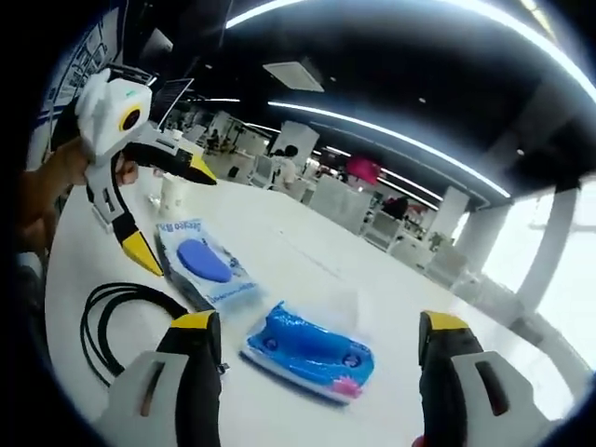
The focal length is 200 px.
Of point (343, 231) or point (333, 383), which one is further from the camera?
point (343, 231)

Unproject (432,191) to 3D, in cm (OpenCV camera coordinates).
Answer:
(329.8, -103.0, 498.5)

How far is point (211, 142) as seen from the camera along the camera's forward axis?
4419mm

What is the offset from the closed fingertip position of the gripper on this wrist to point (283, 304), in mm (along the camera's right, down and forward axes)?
(-50, 32, 81)

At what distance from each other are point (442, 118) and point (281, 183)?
2.910 m

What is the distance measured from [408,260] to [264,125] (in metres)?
4.978

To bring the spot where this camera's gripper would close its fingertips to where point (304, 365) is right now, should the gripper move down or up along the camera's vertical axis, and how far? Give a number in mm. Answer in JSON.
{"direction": "down", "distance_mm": 84}

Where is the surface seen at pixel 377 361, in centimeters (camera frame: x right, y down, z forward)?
(9.1, 20.8, 24.3)

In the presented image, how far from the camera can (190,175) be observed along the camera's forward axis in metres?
0.200

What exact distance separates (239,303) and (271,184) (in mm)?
2805

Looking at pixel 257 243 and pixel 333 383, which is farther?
pixel 257 243

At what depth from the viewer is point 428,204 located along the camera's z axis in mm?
4933

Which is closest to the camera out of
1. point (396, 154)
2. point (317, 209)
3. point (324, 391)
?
point (324, 391)

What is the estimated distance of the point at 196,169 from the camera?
202 millimetres

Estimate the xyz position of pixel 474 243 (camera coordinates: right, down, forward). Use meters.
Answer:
(4.054, 0.429, 3.962)

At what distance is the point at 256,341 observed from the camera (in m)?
0.177

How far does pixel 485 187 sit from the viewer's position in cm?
367.8

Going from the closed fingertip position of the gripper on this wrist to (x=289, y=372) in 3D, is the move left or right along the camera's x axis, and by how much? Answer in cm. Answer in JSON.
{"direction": "left", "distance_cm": 4.0}

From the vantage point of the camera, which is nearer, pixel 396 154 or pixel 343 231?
pixel 343 231

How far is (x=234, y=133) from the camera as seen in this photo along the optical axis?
471.9cm

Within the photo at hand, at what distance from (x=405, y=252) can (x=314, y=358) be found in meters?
3.099

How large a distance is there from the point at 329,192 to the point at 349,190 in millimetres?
176

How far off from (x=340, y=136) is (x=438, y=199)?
3304mm

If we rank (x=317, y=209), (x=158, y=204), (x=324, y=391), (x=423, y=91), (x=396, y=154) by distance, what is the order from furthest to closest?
1. (x=396, y=154)
2. (x=423, y=91)
3. (x=317, y=209)
4. (x=158, y=204)
5. (x=324, y=391)

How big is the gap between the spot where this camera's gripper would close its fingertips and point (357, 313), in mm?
266

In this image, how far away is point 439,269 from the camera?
7.149 ft

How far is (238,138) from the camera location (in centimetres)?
480.7
